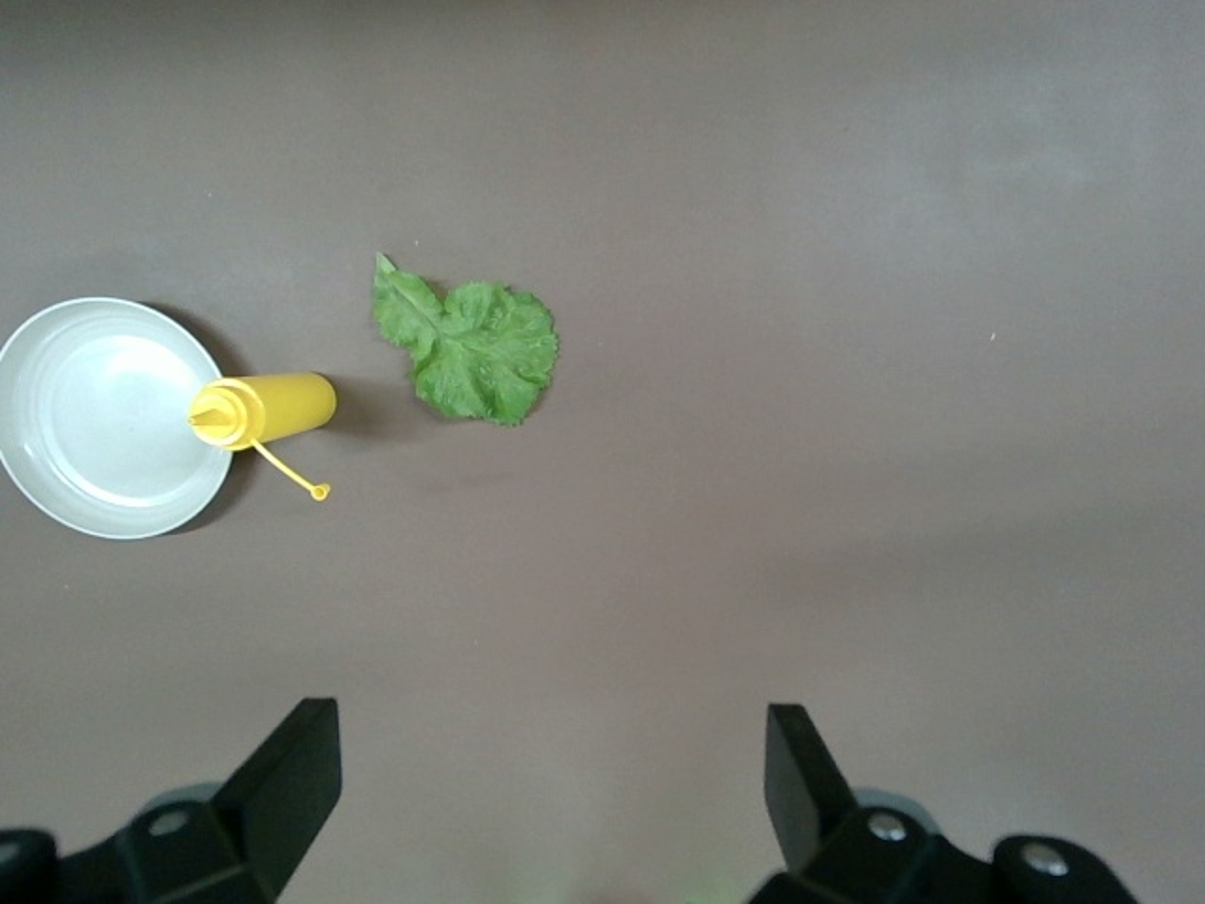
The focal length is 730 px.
> the lettuce leaf, width
(in inches)
5.8
> the depth at the lettuce leaf? (in inches)
23.4
